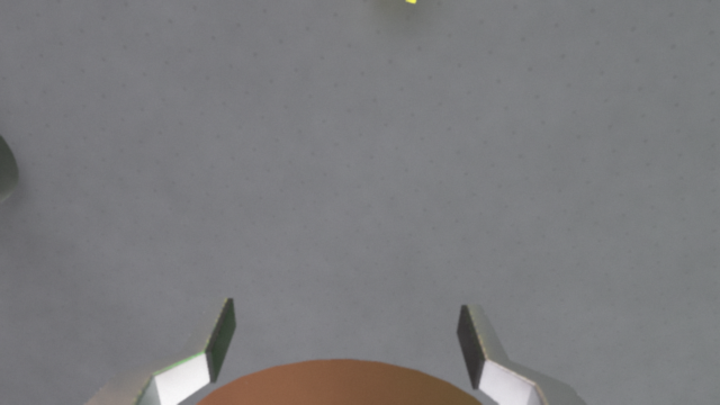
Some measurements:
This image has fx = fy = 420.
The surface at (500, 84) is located 160 millimetres from the end effector's fingertips.
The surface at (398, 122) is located 143 millimetres from the end effector's fingertips.
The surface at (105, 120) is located 220 millimetres from the end effector's fingertips.
